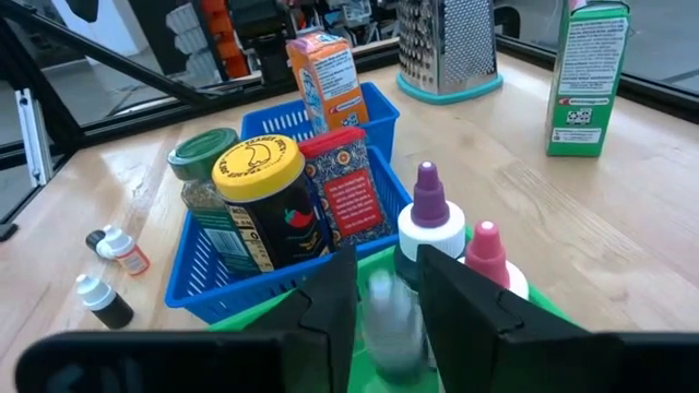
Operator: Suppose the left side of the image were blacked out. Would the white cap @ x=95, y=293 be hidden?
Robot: yes
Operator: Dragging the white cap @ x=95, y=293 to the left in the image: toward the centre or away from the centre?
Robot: away from the centre
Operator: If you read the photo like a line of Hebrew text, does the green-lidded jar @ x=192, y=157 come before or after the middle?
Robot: after
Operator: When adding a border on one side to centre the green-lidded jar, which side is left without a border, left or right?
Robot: right
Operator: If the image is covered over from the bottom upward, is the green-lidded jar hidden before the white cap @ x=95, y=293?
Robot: no
